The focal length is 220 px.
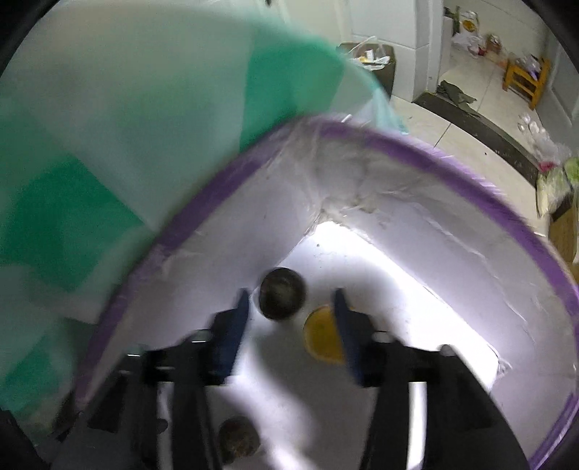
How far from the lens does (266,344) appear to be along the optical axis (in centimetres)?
16.8

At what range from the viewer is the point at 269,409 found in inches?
5.81

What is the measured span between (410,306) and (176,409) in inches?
6.53

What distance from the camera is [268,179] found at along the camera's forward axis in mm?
109

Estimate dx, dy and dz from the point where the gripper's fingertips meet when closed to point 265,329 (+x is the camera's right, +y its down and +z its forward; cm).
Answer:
(-2.2, 3.7, 4.3)

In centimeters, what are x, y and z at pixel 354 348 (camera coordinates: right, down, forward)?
(2.4, 4.0, 7.4)

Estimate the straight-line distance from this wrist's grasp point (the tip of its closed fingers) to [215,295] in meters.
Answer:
0.054

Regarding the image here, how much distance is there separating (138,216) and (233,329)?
2.36 inches

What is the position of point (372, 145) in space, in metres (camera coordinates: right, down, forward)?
(0.037, -0.043, 0.090)

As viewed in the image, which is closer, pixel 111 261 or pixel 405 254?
pixel 111 261

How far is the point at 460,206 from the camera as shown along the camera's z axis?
0.258 ft

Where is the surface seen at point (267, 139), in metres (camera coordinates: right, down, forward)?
(-0.010, -0.045, 0.093)

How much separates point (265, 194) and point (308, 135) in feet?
0.125

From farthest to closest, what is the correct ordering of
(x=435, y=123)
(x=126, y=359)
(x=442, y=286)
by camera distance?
(x=435, y=123), (x=442, y=286), (x=126, y=359)

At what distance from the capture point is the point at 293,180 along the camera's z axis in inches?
4.81

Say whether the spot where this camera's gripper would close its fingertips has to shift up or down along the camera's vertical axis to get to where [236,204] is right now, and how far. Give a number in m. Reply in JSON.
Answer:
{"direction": "up", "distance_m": 0.054}

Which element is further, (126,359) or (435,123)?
(435,123)

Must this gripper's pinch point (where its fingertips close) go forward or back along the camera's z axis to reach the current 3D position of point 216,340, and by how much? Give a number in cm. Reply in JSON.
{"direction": "back", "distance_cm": 5.2}

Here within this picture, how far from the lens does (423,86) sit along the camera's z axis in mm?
716

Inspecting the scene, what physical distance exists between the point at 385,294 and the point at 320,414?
0.112m

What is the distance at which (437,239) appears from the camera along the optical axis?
0.108 meters

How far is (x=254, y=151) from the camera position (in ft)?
0.307

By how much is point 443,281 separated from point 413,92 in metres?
1.004

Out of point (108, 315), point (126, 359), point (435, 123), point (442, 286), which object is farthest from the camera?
point (435, 123)

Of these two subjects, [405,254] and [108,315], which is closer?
[108,315]

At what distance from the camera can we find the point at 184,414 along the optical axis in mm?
43

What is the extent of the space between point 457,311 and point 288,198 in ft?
0.509
